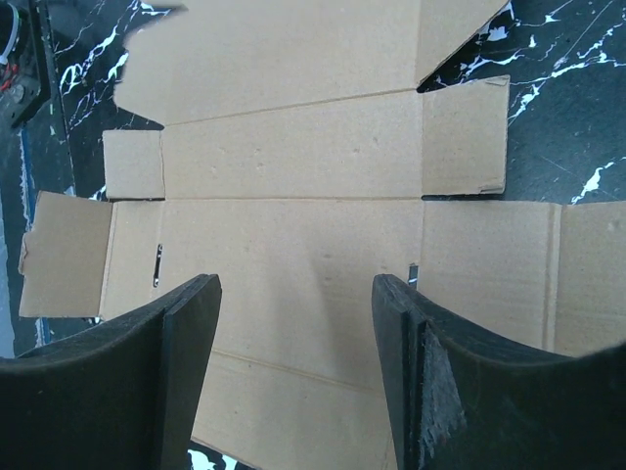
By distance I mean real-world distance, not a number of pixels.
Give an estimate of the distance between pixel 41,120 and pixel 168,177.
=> Looks like 8.6 inches.
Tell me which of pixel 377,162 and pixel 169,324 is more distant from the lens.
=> My answer is pixel 377,162.
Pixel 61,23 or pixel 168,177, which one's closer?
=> Pixel 168,177 is closest.
